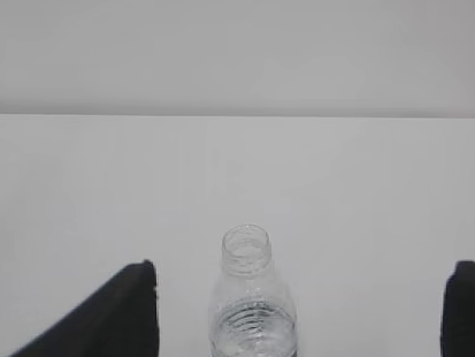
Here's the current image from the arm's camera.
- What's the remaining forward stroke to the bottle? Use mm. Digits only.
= 182
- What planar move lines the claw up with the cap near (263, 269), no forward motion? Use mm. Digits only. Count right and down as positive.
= not visible
